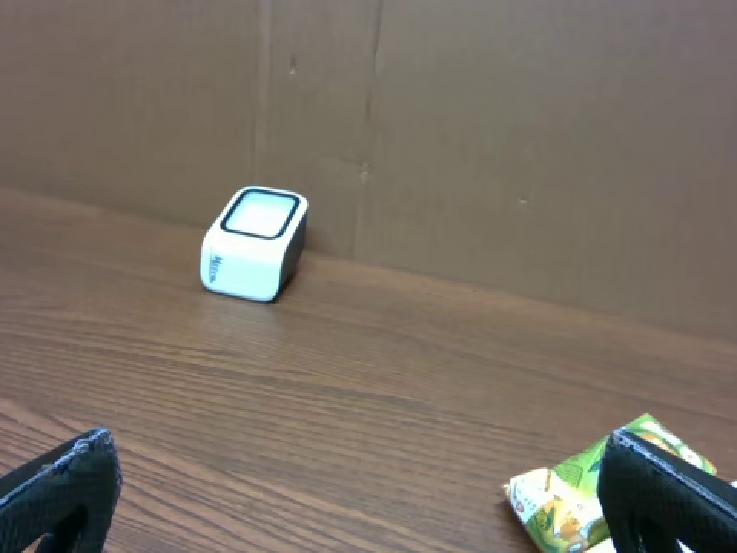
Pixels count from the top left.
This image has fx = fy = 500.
1. Say whether the arm needs to shift left or right to align with the green packet.
right
2. How far forward is the green packet, measured from the fingertips along where the gripper points (cm)?
12.9
3. Check the wrist cam and decide if the hand goes up or down to aim at the green packet.
down
